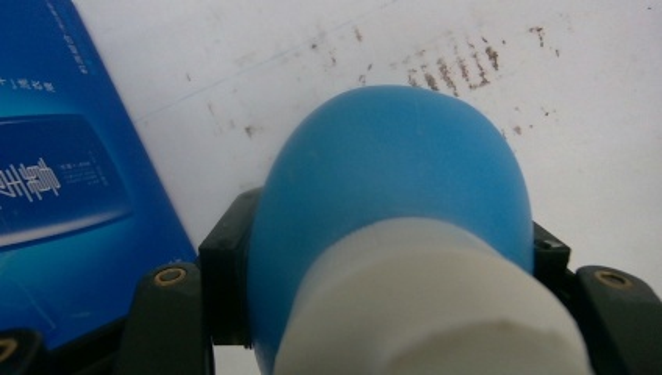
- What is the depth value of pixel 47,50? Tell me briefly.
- The camera is 0.198 m from pixel 47,50.
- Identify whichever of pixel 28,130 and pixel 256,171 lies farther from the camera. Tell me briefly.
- Pixel 256,171 is further away.
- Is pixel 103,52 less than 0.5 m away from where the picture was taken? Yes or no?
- Yes
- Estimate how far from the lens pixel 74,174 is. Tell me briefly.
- That's 0.183 m.
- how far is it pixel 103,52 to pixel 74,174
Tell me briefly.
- I'd say 0.113 m.
